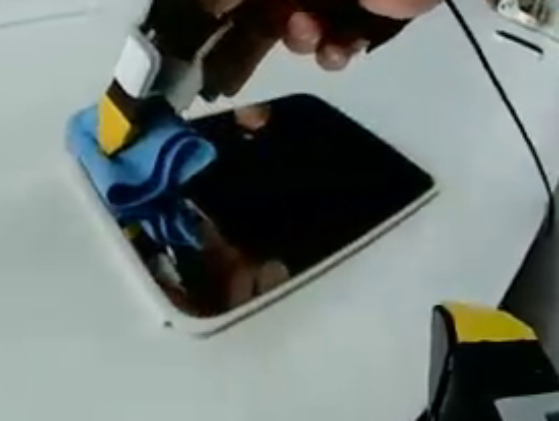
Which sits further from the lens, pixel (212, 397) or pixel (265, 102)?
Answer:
I think pixel (265, 102).
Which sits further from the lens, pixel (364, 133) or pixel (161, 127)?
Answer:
I think pixel (364, 133).
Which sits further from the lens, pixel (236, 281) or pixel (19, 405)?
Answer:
I think pixel (236, 281).
